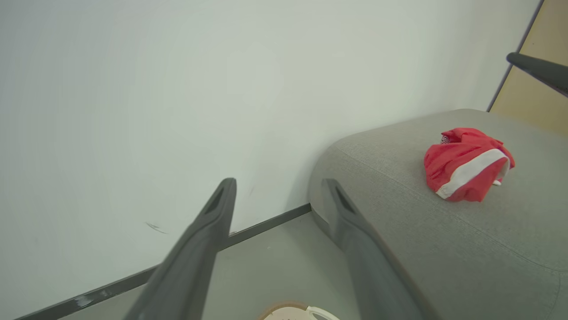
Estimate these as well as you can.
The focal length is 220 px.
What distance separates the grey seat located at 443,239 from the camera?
Looking through the camera, the grey seat located at 443,239 is about 39.2 cm away.
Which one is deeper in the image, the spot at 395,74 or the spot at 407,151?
Given the spot at 407,151 and the spot at 395,74, the farther one from the lens is the spot at 395,74.
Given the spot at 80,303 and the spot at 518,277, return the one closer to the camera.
Of the spot at 80,303 and the spot at 518,277, the shallower in depth is the spot at 518,277.
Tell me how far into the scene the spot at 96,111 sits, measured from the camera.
The depth of the spot at 96,111 is 33.8 cm.
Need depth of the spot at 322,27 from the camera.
The spot at 322,27 sits 49.6 cm from the camera.
